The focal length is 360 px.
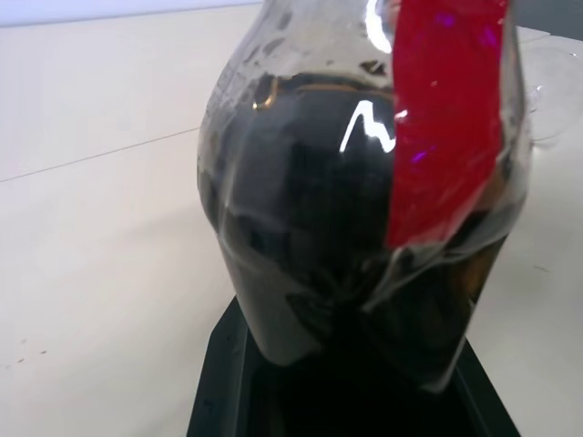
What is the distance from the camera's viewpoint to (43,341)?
143 millimetres

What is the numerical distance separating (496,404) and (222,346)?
4.9cm

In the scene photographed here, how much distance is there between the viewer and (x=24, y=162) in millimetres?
239

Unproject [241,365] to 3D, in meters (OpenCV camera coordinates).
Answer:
(-0.008, 0.024, 0.060)

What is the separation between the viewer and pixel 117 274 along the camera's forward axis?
0.557 ft

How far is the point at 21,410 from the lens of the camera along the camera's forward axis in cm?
12.4

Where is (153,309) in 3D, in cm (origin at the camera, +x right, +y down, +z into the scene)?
(-5.9, 3.8, 15.6)

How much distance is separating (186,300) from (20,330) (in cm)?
6.6

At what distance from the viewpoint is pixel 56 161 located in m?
0.24

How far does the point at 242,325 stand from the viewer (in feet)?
0.23

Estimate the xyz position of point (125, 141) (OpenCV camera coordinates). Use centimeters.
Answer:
(-12.1, -5.9, 26.3)

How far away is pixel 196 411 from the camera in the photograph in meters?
0.06

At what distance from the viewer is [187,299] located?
0.16 metres

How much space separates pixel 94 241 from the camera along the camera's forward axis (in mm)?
185
